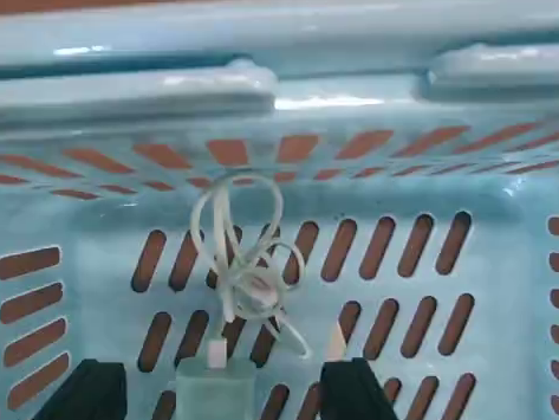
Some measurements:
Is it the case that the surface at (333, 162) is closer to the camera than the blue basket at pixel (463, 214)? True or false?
true

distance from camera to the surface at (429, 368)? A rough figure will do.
11 inches

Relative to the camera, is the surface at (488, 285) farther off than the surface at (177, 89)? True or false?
true

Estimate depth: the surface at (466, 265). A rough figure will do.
11 inches

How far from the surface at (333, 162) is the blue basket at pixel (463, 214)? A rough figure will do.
5 inches

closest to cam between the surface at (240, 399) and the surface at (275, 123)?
the surface at (275, 123)

